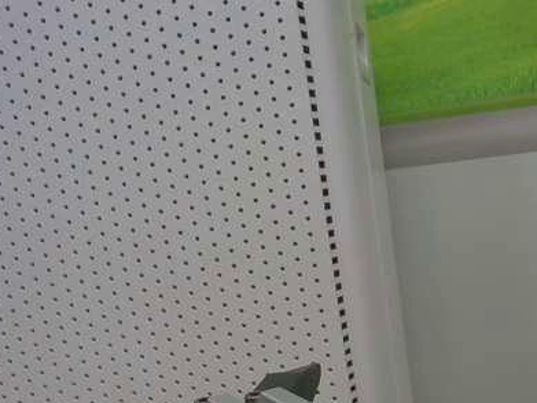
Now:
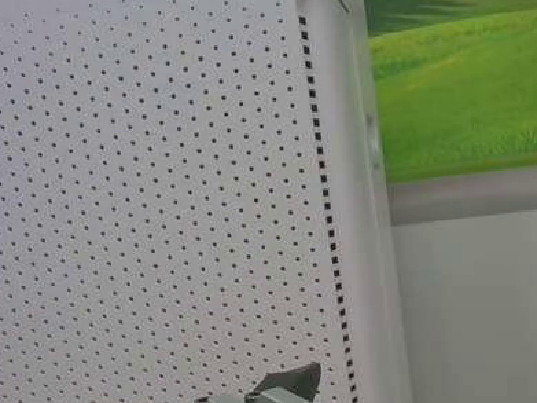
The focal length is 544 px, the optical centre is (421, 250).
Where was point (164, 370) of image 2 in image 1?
[144, 272]
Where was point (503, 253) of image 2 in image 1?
[498, 197]
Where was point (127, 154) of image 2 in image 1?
[105, 43]
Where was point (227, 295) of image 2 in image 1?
[209, 190]
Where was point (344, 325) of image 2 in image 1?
[330, 221]
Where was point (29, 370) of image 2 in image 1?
[6, 275]
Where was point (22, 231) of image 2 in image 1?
out of view
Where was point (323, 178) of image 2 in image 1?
[308, 66]
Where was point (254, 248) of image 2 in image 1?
[237, 139]
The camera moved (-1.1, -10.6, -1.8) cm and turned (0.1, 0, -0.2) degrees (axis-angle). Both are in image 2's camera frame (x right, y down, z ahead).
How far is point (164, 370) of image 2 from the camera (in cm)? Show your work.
Same point in image 1: (144, 272)
Lens distortion: small
Corrected for the turn = (144, 272) rotated by (-0.1, 0, 0.2) degrees = (144, 272)
Shift in y = 272 - 370 = -98 px
Pixels from centre = 272 - 250 = 22 px
Depth = (focal length · move down - pixels from centre · move ahead) / shift = (544 · (-10.6) - 22 · (-1.8)) / (-98) = (-5766.4 - (-39.6)) / (-98) = -5726.8 / (-98) = 58.4 cm
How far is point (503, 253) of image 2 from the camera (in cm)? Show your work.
Same point in image 1: (498, 197)
Lens distortion: small
Corrected for the turn = (498, 197) rotated by (-0.1, 0, 0.2) degrees = (498, 198)
Shift in y = 198 - 253 = -55 px
Pixels from centre = 198 - 250 = -52 px
Depth = (focal length · move down - pixels from centre · move ahead) / shift = (544 · (-10.6) - (-52) · (-1.8)) / (-55) = (-5766.4 - 93.6) / (-55) = -5860 / (-55) = 106.5 cm
